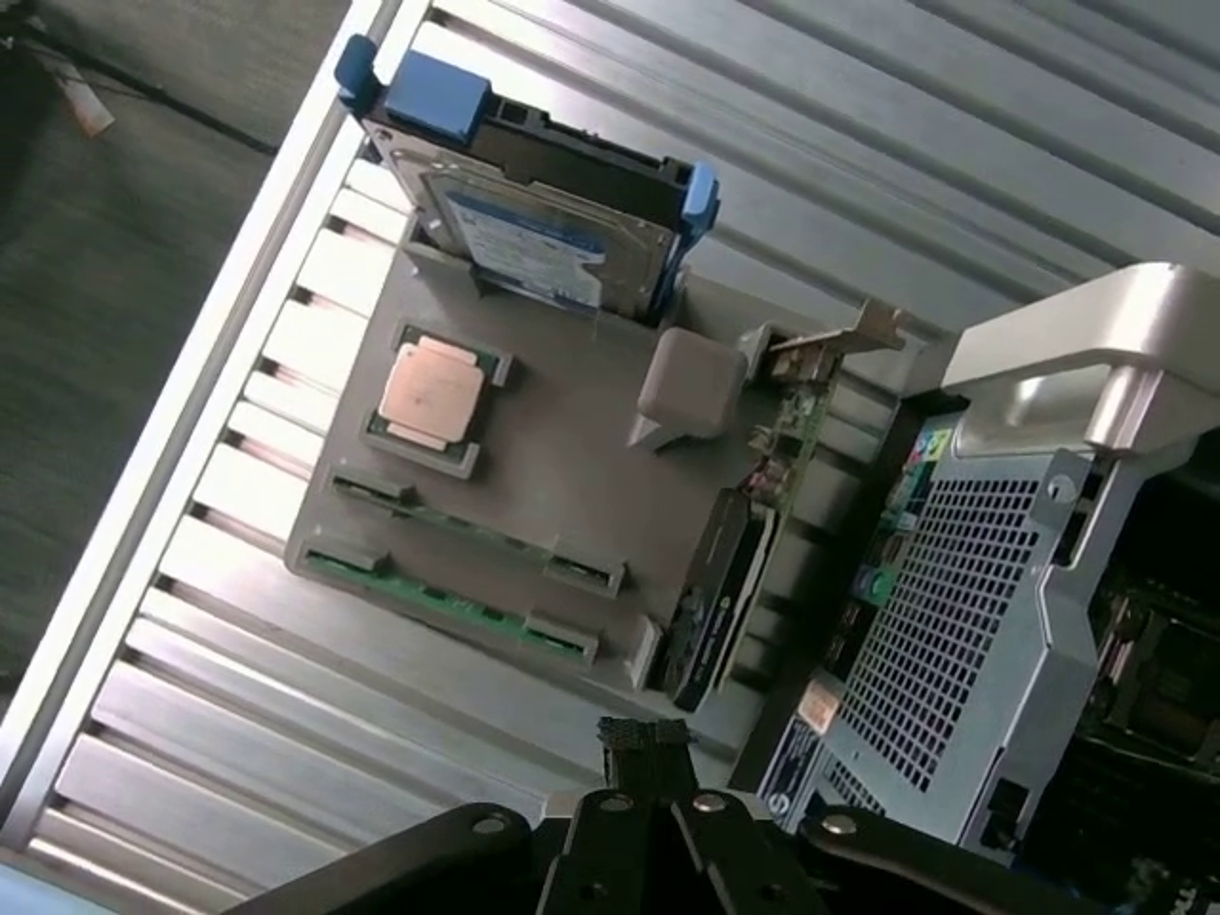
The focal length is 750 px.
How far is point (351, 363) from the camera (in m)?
0.377
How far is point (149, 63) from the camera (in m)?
1.244
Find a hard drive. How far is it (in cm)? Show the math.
Position in the image: (582, 223)
Endpoints: (371, 134), (681, 257)
Size in the image = sqrt((681 - 371)^2 + (257 - 134)^2) = 334 px
Physical size ≈ 10.5 cm
Depth = focal length * physical size / size in the image = 750 * 10.5 / 334 = 23.6 cm
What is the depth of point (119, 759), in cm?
36.8
